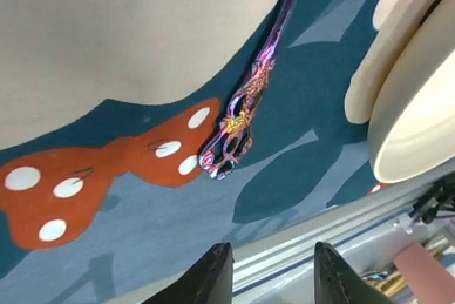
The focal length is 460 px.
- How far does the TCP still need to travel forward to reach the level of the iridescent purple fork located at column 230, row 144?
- 4.7 centimeters ahead.
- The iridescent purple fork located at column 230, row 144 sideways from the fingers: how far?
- Maybe 1.6 centimeters to the left.
